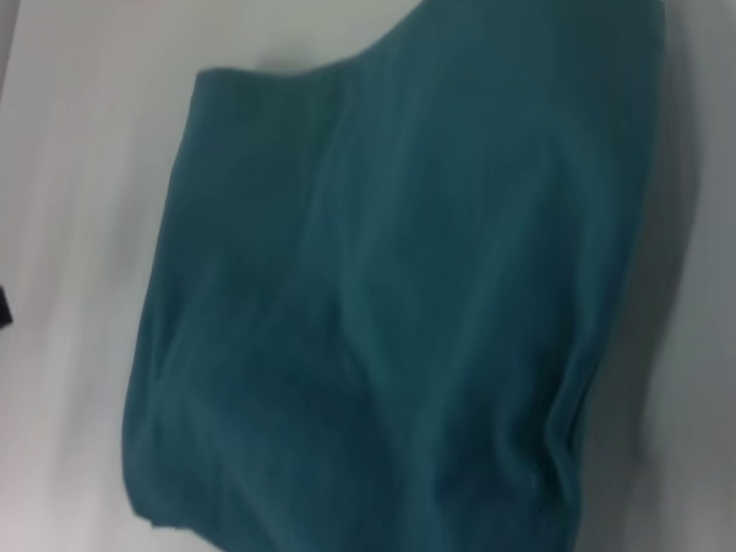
The range from the camera to the surface at (30, 102) is 648 mm.
From where the picture was taken, the surface at (131, 533) is about 429 mm away.
In the depth comparison of the surface at (148, 266) and the surface at (665, 367), the closer one is the surface at (665, 367).
The straight-line distance between the surface at (30, 102) and the surface at (665, 367) is 595 mm.
The camera is separated from the surface at (704, 252) by 224 mm.
